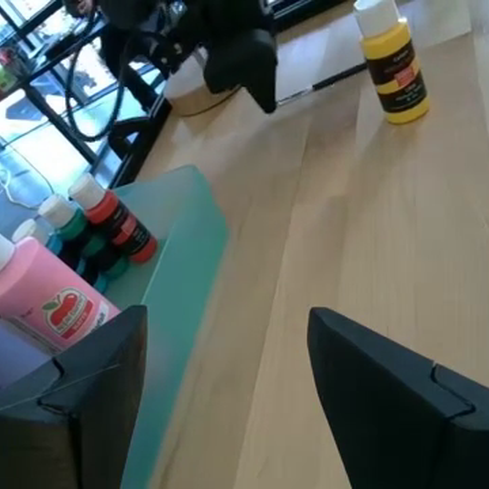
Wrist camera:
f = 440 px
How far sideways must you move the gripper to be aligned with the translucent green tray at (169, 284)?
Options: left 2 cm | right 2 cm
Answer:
left 2 cm
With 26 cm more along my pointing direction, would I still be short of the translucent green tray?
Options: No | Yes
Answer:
No
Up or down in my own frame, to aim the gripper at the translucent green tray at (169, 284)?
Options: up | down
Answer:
down
